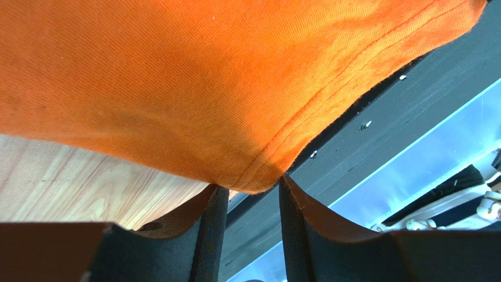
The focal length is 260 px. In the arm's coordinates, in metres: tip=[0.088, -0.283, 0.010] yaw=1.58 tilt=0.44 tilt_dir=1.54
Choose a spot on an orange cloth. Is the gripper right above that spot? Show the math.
Orange cloth: pixel (193, 87)
Spot straight below the gripper: (249, 168)
Offset right in the picture ≈ -0.023 m
Offset up in the picture ≈ 0.077 m
Picture right, in the arm's axes = (cos(yaw), sin(yaw)) = (cos(1.58), sin(1.58)) = (-0.009, 1.000)
Picture up, in the arm's axes = (-sin(yaw), cos(yaw)) = (-1.000, -0.009)
Move = offset right × picture right + offset up × picture up = -0.023 × (-0.009, 1.000) + 0.077 × (-1.000, -0.009) = (-0.077, -0.024) m
New position = tip + move = (0.088, -0.283) + (-0.077, -0.024) = (0.011, -0.307) m
Length of the move = √((-0.077)² + (-0.024)²) = 0.081 m
Lined up (within 0.02 m)? 0.081 ≥ 0.02, so no
